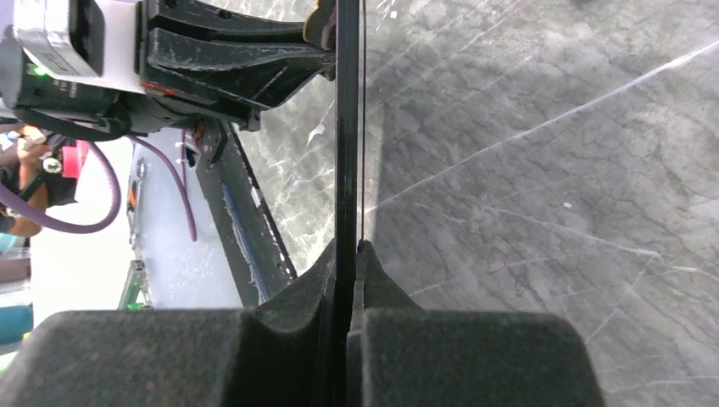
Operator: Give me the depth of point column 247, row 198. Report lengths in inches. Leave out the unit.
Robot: 18.8
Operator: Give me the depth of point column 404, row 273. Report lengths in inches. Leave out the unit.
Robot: 11.3
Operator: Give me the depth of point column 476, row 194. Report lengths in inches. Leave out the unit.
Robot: 9.6
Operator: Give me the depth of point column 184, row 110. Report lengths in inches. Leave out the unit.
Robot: 11.5
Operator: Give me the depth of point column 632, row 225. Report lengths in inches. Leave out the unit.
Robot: 7.2
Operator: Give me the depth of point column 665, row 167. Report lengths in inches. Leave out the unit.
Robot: 6.8
